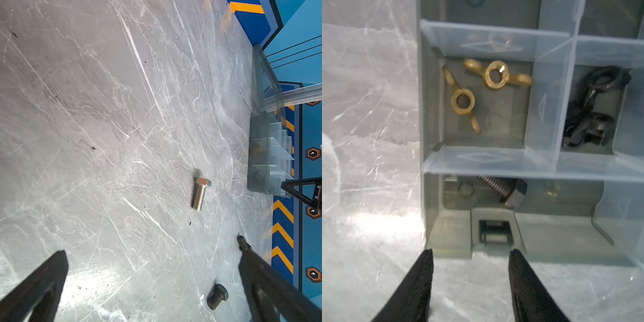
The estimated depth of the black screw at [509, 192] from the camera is 14 cm.
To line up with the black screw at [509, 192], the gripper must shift right.
